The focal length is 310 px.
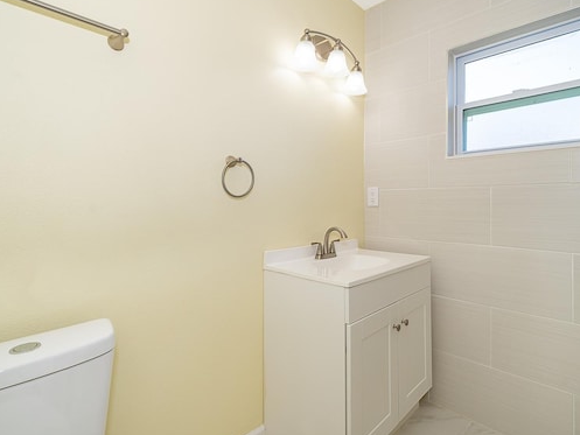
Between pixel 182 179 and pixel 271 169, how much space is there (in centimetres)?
44

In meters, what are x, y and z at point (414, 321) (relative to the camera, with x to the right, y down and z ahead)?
(0.60, 0.50, 1.48)

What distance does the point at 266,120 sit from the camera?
142 centimetres

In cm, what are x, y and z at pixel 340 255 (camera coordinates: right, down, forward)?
(28, 22, 174)

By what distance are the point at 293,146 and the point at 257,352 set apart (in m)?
1.00

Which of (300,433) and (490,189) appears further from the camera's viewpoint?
(490,189)

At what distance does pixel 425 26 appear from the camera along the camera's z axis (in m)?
1.74

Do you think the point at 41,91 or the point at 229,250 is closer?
the point at 41,91

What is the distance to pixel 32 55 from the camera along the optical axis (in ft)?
2.71

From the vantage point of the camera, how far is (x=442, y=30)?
1.68 meters

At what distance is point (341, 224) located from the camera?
1834 mm

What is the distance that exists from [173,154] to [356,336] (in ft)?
3.08

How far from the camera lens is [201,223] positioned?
1.19 metres

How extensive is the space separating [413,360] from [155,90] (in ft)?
5.24

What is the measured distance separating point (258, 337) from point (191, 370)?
0.32 m

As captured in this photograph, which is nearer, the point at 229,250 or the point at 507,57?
the point at 229,250

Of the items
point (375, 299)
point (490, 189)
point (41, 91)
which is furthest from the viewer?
point (490, 189)

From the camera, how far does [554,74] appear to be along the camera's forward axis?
4.69ft

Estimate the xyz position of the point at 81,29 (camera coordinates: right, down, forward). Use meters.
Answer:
(-0.63, -0.57, 0.90)

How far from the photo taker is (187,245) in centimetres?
115

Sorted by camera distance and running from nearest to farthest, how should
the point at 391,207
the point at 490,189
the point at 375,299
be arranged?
the point at 375,299 → the point at 490,189 → the point at 391,207

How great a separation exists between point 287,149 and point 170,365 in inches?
41.3

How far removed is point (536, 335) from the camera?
1412 millimetres
